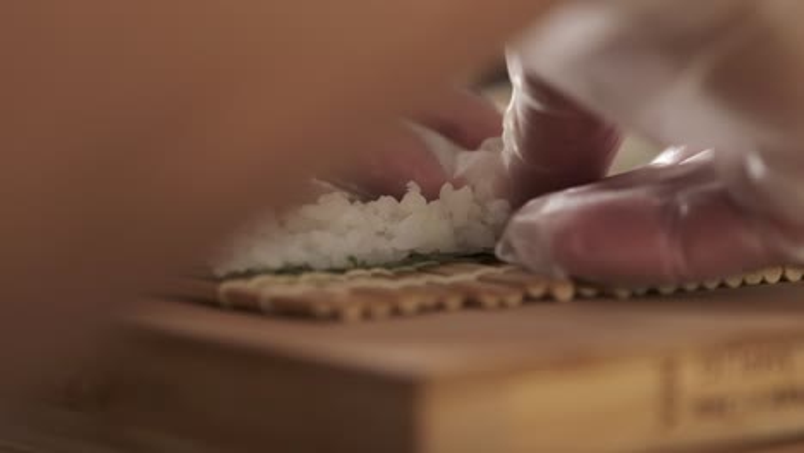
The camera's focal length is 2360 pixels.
Let me know the depth of the white sushi rice at [365, 232].
47.3 centimeters.
